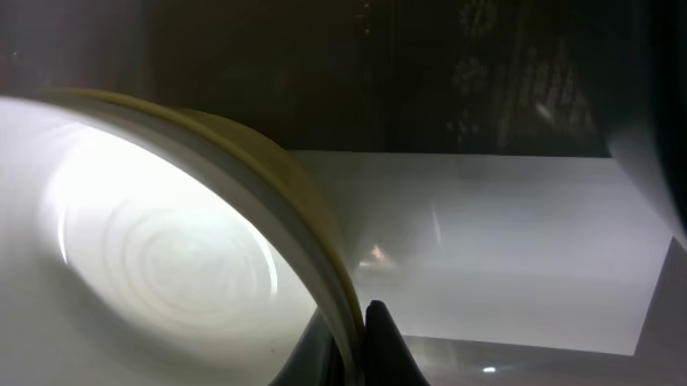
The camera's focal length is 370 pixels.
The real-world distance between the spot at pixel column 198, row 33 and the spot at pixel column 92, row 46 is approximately four centimetres.
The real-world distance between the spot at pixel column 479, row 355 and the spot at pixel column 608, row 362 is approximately five centimetres.
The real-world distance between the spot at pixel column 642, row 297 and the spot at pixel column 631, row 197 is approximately four centimetres.
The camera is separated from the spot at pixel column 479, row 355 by fourteen centimetres.
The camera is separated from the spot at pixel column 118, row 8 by twelve centimetres.
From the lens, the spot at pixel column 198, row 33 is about twelve centimetres away.
